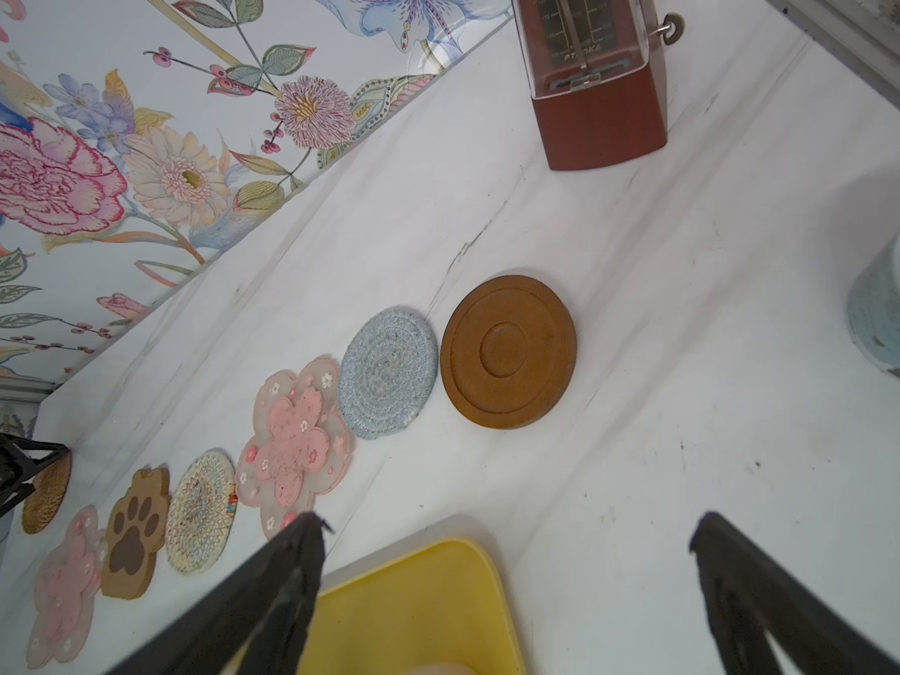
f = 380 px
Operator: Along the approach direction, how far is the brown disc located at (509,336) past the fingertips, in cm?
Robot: The brown disc located at (509,336) is 18.8 centimetres ahead.
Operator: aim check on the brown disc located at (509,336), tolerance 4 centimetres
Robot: No
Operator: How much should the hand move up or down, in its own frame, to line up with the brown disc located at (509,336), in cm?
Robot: For the arm to point straight at the brown disc located at (509,336), its up/down shift in the tool frame is 5.1 centimetres down.
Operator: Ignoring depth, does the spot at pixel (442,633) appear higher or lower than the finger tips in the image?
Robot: In the image, the spot at pixel (442,633) appears lower than the finger tips.
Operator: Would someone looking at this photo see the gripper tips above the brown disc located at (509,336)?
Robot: No.
